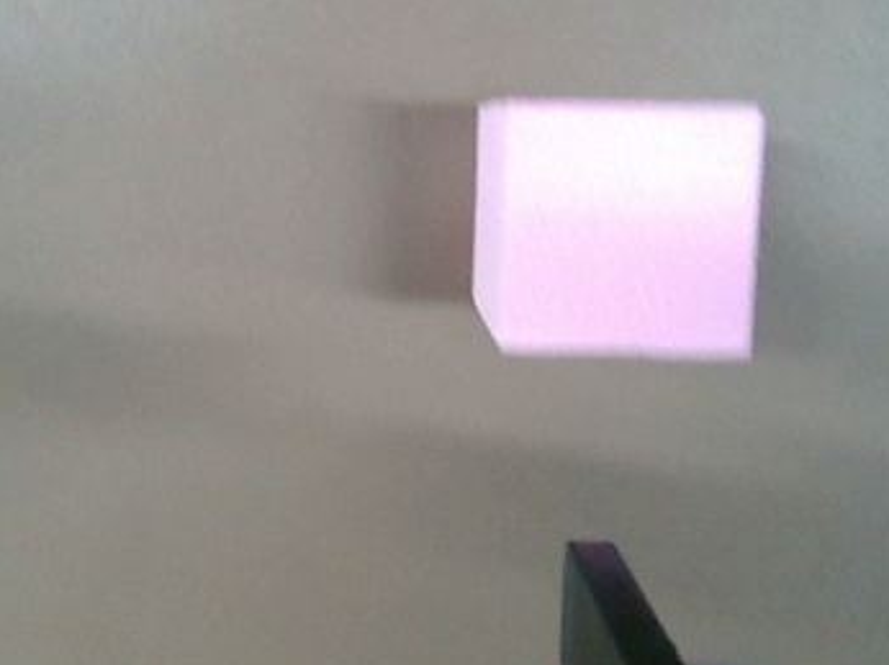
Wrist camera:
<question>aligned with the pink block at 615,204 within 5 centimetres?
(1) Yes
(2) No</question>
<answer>(2) No</answer>
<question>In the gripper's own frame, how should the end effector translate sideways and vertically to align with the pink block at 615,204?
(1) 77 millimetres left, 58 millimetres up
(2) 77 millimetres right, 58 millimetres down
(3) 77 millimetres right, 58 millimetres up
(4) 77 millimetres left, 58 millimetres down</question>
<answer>(3) 77 millimetres right, 58 millimetres up</answer>
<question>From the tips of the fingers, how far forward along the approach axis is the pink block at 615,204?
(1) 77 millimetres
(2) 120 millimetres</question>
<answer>(1) 77 millimetres</answer>
